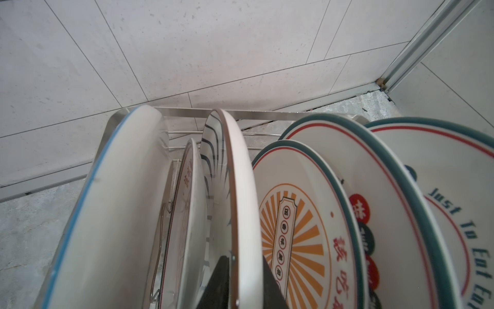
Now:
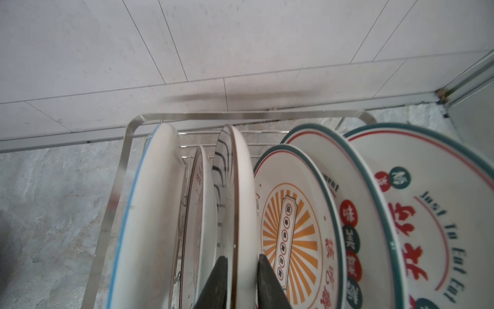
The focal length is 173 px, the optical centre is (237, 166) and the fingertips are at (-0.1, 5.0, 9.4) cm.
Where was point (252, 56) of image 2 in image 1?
[214, 66]
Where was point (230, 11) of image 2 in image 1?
[186, 20]
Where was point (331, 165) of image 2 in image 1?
[336, 159]
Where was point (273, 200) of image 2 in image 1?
[268, 205]
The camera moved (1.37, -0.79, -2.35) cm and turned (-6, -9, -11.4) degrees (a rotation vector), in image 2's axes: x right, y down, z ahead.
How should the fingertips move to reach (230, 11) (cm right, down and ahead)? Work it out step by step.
Match in image 1: (186, 20)
Lens distortion: small
Without the rotation = (186, 20) rotated by (6, 9, 11.4) degrees = (244, -16)
Disparity in y = -16 - 11 = -27 px
Pixels from centre = -16 - 166 = -182 px
Depth = (focal length * move down - pixels from centre * move ahead) / disparity = (173 * (-0.79) - (-182) * (-2.35)) / (-27) = (-136.67 - 427.7) / (-27) = -564.37 / (-27) = 20.9 cm
Right of the camera: about -0.8 cm
Down from the camera: about -17.4 cm
From the fingertips = (right, down, depth) - fingertips = (-0.8, -17.4, 20.9) - (-0.1, 5.0, 9.4) = (-0.7, -22.4, 11.5) cm
Between the fingers? no
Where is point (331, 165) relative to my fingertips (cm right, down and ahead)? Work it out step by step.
Match in image 1: (336, 159)
Lens distortion: small
Without the rotation = (336, 159) rotated by (6, 9, 11.4) degrees = (378, 164)
Disparity in x = 378 - 331 = 47 px
Pixels from centre = 378 - 237 = 141 px
Depth = (focal length * move right - pixels from centre * move ahead) / disparity = (173 * 1.37 - 141 * (-2.35)) / 47 = (237.01 - (-331.35)) / 47 = 568.36 / 47 = 12.1 cm
Right of the camera = (x - centre x) * depth / focal length = (331 - 237) * 12.1 / 173 = 6.6 cm
Down from the camera = (y - centre y) * depth / focal length = (165 - 166) * 12.1 / 173 = -0.1 cm
From the fingertips = (right, down, depth) - fingertips = (6.6, -0.1, 12.1) - (-0.1, 5.0, 9.4) = (6.7, -5.1, 2.7) cm
Between the fingers? no
